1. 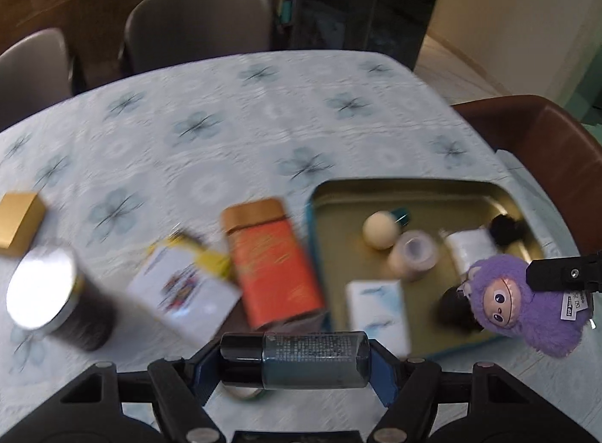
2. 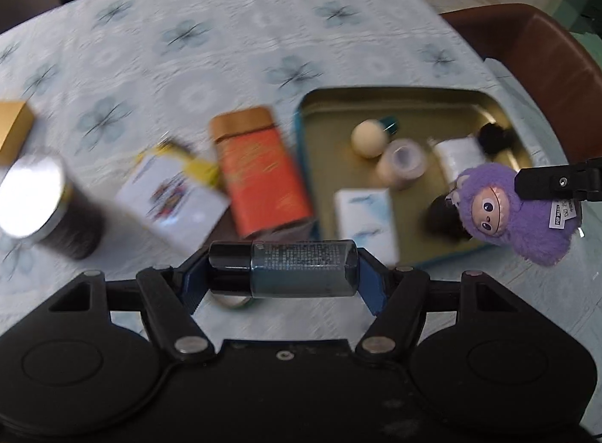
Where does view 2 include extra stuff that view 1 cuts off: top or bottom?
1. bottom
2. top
1
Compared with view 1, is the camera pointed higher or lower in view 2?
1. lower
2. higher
1
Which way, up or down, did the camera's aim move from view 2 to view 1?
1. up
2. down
1
